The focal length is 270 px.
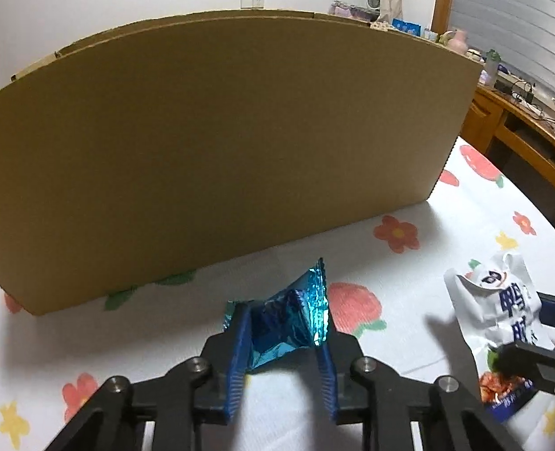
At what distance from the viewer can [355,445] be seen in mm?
87

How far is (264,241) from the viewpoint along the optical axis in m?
0.155

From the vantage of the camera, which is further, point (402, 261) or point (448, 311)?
point (402, 261)

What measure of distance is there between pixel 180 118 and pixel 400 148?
11.9 cm

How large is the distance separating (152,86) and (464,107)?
17.6cm

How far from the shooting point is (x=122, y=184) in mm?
91

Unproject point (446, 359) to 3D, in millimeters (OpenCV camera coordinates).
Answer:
(91, 71, 114)

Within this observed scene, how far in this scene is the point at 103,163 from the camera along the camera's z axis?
82 mm

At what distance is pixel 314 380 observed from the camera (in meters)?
0.110

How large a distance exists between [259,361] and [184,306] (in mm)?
50

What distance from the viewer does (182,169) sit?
0.326ft

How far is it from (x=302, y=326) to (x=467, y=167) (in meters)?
0.282

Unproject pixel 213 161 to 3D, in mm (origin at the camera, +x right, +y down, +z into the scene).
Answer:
(-25, -25, 103)

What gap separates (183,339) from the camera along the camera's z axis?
12.0 centimetres

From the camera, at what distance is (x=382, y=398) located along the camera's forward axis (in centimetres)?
5.9

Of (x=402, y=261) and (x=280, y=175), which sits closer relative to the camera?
(x=280, y=175)

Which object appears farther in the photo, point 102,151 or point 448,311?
point 448,311

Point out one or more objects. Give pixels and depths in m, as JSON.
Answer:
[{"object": "bedsheet", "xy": [376, 232], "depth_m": 0.176}, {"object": "blue wrapper", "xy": [287, 326], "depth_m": 0.109}, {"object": "box", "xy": [197, 147], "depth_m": 0.095}]
